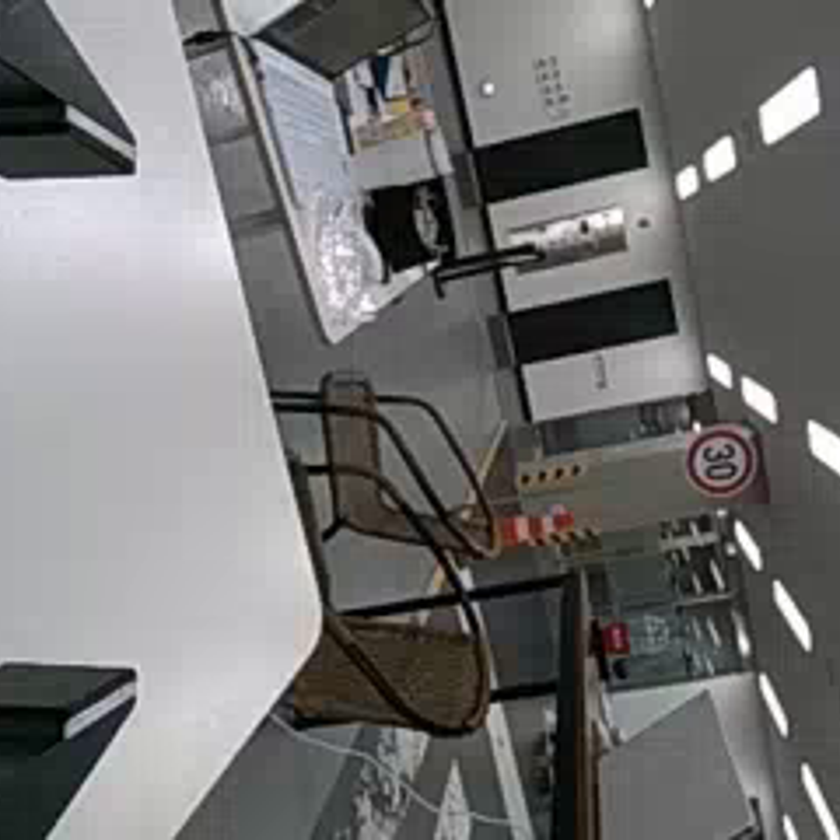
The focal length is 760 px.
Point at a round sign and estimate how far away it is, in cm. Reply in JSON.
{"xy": [719, 453], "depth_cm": 483.0}
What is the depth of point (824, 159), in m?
4.581
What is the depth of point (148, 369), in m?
0.503
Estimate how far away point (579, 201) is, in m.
10.094
